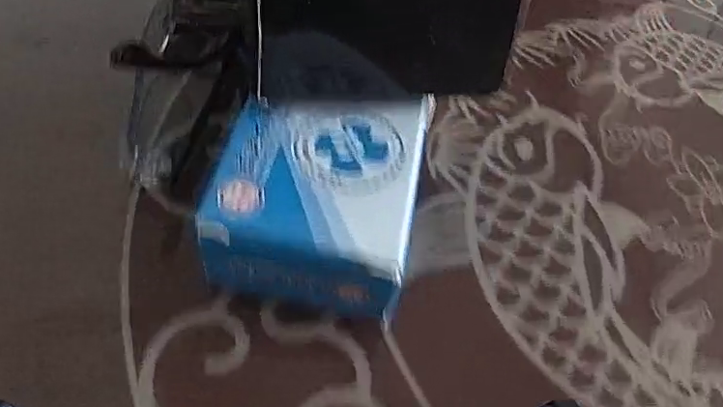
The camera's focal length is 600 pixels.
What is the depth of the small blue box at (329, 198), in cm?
11.9
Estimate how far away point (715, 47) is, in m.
0.19
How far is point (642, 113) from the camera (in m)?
0.17
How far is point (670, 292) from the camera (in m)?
0.13
